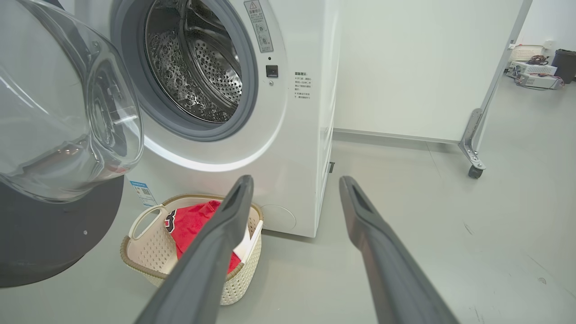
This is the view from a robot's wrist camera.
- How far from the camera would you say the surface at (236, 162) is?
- ~519 mm
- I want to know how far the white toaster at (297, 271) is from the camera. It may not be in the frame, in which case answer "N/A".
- N/A
